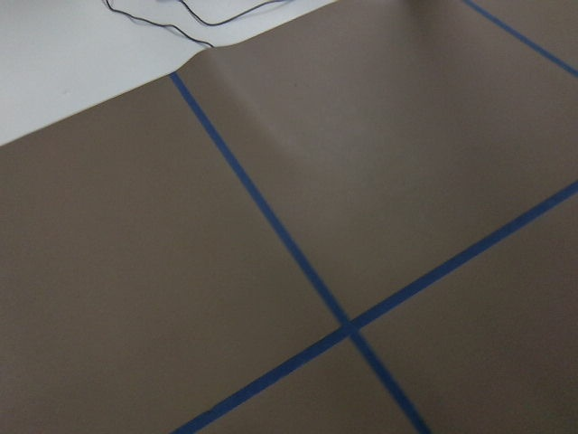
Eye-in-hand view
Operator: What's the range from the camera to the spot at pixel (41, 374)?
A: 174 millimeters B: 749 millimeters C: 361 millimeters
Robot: C: 361 millimeters
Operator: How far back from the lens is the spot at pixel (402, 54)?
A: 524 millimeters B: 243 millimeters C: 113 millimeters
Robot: A: 524 millimeters
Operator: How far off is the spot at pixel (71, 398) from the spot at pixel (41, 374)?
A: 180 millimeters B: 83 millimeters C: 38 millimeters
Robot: C: 38 millimeters
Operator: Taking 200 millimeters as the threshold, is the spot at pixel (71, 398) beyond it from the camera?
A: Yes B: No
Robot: A: Yes
